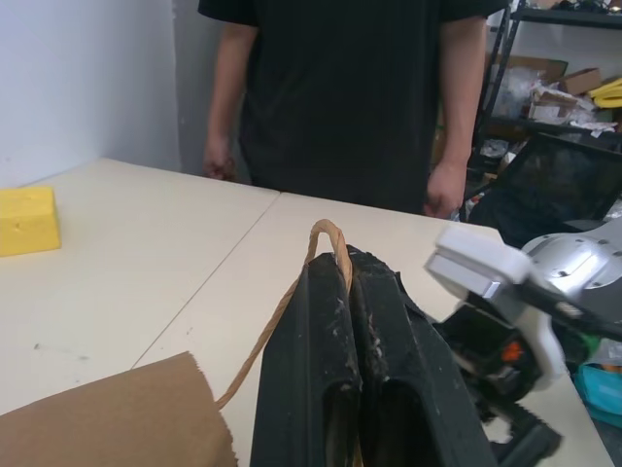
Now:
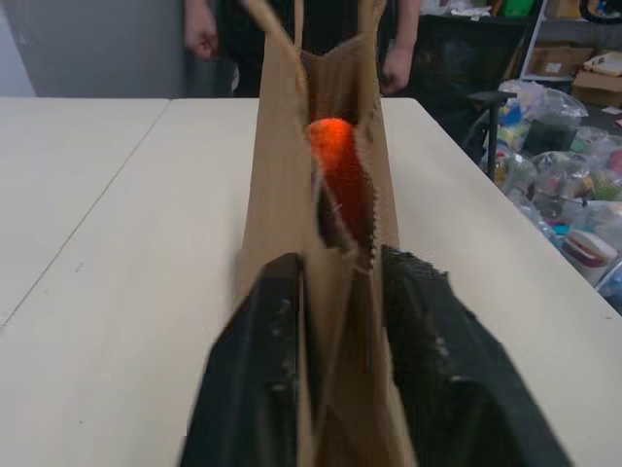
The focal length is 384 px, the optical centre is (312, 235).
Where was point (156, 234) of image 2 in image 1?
[244, 319]
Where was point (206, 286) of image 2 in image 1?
hidden
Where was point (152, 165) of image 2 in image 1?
[254, 253]
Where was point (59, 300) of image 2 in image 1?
[167, 357]
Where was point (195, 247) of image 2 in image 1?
hidden
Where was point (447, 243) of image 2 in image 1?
hidden
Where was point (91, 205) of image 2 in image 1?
[203, 280]
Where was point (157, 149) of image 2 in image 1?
[261, 238]
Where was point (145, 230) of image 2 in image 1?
[237, 312]
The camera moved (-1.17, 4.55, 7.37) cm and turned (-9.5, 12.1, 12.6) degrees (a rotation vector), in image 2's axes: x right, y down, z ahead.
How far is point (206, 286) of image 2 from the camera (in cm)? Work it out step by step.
In image 1: hidden, so can't triangulate
Estimated depth ≈ 26.2 cm
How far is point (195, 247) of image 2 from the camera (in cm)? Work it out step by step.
In image 1: hidden, so can't triangulate
Estimated depth ≈ 29.6 cm
